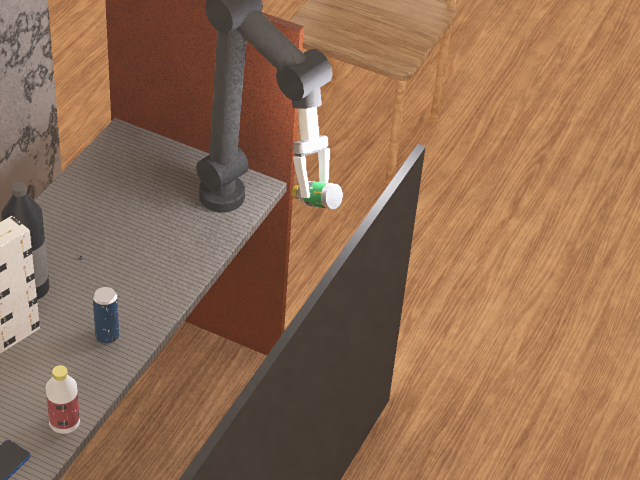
<question>Looking at this photo, what's the depth of the point at 64,79? Give it in centimetres.</question>
<answer>around 502cm</answer>
<question>Using depth, how far is the can near 106,315 from the point at 52,471? Give it in centimetres.</question>
<answer>around 37cm</answer>
<question>How far into the scene is the point at 22,321, counting from the camera? Give it in centimetres.</question>
<answer>around 325cm</answer>
